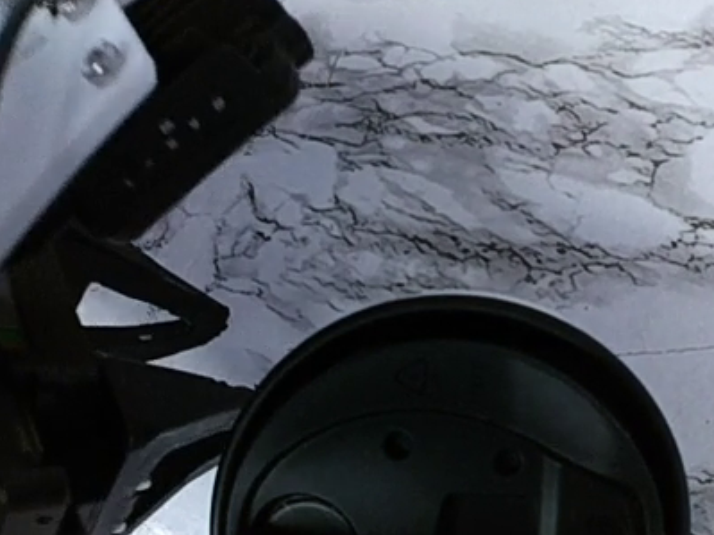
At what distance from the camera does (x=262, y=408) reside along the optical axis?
0.349 ft

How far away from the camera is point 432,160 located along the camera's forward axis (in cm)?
24.6

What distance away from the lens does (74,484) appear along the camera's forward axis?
0.116 metres

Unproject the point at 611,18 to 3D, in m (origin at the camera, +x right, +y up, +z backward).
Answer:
(0.114, 0.115, -0.250)

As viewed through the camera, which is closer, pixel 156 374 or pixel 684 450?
pixel 156 374

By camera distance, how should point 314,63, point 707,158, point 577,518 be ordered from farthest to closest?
1. point 314,63
2. point 707,158
3. point 577,518

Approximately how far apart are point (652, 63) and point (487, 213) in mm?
104

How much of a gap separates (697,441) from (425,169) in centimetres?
14.8

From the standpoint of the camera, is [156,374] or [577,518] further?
[156,374]

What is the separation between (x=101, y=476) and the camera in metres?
0.118

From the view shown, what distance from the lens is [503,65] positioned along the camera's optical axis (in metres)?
0.253

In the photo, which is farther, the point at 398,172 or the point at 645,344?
the point at 398,172

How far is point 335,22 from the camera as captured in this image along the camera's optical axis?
0.280 m

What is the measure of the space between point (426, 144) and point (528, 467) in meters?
0.181

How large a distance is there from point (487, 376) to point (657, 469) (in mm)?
34

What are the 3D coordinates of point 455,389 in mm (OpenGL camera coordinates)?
(15, -19, -93)

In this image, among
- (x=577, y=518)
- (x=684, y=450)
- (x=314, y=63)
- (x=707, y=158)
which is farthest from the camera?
(x=314, y=63)

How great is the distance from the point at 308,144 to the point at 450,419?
0.189 meters

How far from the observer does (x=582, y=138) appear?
0.235 metres

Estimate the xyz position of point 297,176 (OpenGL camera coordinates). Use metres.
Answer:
(-0.025, 0.038, -0.257)

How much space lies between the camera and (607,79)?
24.1 centimetres

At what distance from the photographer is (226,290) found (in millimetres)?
248
